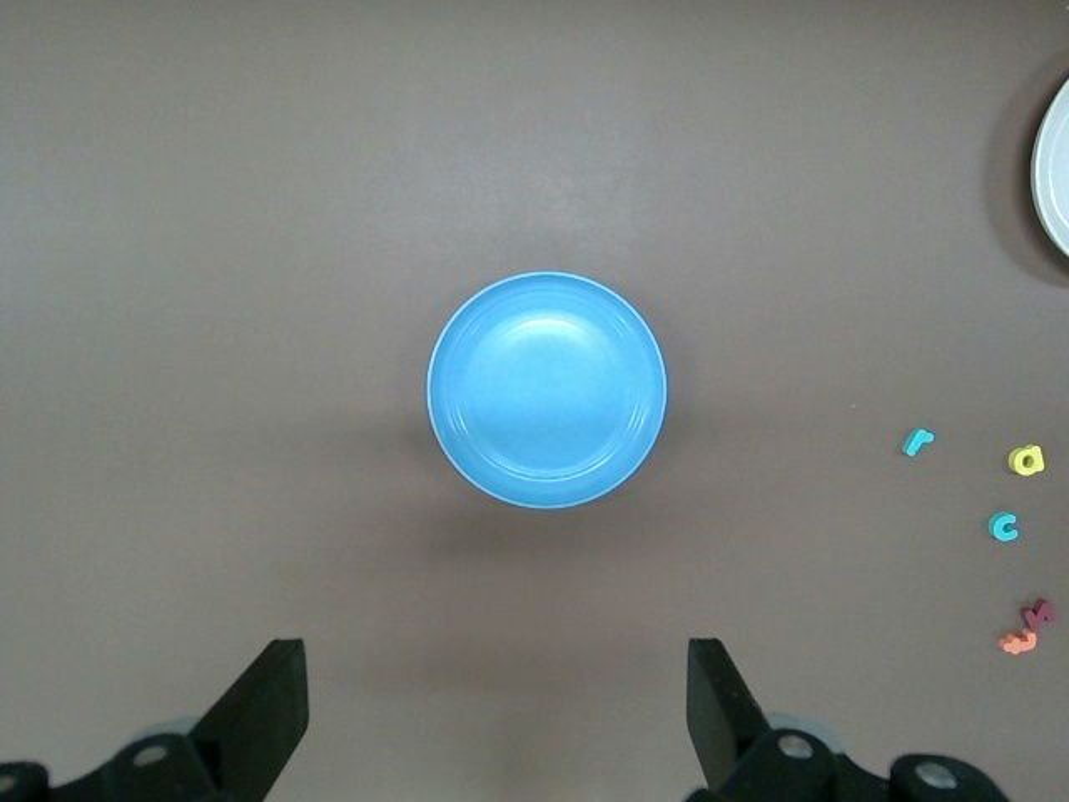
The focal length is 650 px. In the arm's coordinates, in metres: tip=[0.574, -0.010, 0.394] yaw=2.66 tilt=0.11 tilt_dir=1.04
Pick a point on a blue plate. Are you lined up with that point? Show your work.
Blue plate: pixel (547, 385)
Where the gripper would land: (530, 389)
Offset right in the image ≈ 0.014 m
Offset up in the image ≈ 0.004 m
Image right, in the arm's axes = (cos(yaw), sin(yaw)) = (cos(2.66), sin(2.66)) = (-0.886, 0.463)
Image up, in the arm's axes = (-sin(yaw), cos(yaw)) = (-0.463, -0.886)
Move = offset right × image right + offset up × image up = 0.014 × (-0.886, 0.463) + 0.004 × (-0.463, -0.886) = (-0.014, 0.003) m
New position = tip + move = (0.574, -0.010) + (-0.014, 0.003) = (0.560, -0.007) m
Length of the move = √((-0.014)² + 0.003²) = 0.014 m
Lined up (within 0.02 m)? 0.014 < 0.02, so yes
